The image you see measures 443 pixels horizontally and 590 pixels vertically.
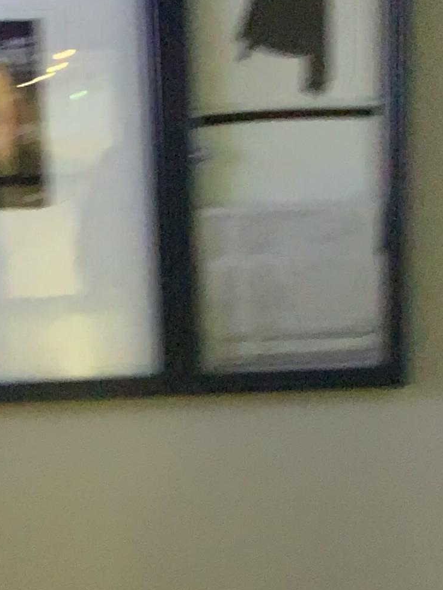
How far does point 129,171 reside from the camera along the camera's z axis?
2199 millimetres

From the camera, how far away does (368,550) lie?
7.80 feet

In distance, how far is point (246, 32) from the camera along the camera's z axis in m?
2.13

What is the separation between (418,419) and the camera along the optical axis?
2.32m

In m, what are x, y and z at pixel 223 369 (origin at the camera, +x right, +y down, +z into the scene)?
(0.01, 0.18, 2.27)

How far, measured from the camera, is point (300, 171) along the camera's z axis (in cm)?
219

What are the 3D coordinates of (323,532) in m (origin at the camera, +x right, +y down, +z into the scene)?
(0.25, 0.58, 2.37)

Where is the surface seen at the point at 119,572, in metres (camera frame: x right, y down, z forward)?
(-0.25, 0.68, 2.38)

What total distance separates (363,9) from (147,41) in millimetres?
490

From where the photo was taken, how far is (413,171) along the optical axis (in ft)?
7.23

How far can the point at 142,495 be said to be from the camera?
234cm

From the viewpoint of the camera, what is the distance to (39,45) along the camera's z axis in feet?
6.99

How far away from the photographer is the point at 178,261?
7.15 ft
